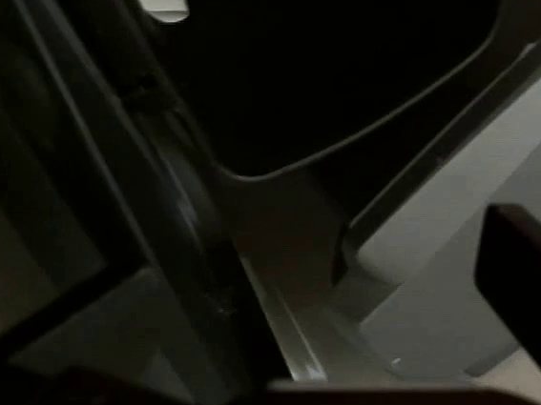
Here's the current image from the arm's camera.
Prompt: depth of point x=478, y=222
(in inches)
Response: Approximately 21.3 in

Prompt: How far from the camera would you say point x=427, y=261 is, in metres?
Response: Approximately 0.545 m

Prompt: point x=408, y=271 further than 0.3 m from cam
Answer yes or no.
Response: Yes

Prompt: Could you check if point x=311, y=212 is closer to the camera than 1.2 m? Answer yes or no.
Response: Yes

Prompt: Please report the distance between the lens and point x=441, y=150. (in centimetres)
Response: Approximately 53.3 cm

